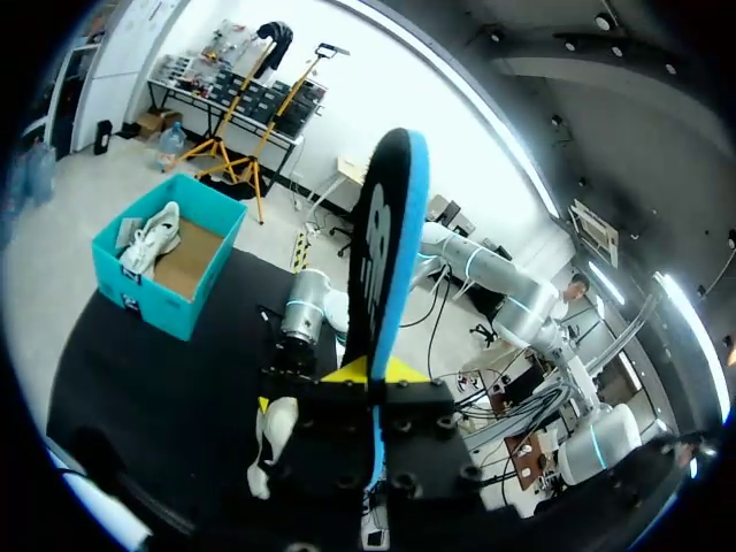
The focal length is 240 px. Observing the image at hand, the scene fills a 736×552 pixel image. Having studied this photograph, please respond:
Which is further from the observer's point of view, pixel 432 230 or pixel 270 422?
pixel 432 230

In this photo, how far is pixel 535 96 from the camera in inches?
91.17

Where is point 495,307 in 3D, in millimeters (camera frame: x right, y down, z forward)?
(2511, 754, 4515)

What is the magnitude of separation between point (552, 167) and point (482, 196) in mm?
1551

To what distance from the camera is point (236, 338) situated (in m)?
0.514

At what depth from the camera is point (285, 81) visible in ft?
6.831

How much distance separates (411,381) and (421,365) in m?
2.398

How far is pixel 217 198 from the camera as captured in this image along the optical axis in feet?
1.984

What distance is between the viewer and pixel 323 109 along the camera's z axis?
8.251 feet

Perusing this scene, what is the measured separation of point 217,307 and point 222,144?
243.7cm

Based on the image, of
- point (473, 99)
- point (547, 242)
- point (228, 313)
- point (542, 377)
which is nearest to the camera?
point (228, 313)

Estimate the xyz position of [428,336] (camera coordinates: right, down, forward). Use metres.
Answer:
(0.644, 0.763, 2.713)

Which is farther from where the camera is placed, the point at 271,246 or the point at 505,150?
the point at 505,150

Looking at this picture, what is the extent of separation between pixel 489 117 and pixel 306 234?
2859 millimetres

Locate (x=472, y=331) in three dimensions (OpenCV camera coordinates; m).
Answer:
(1.641, 1.009, 3.706)

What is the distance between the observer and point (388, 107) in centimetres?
263.8

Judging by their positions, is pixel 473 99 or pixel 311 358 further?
pixel 473 99

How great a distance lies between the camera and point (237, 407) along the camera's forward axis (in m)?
0.395

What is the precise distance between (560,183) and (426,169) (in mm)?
5110

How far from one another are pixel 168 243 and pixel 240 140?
115.22 inches

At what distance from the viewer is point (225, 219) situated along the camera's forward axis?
653mm

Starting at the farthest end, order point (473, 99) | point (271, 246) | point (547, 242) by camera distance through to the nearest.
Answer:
point (547, 242) > point (473, 99) > point (271, 246)

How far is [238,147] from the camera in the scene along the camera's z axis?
2.602 meters
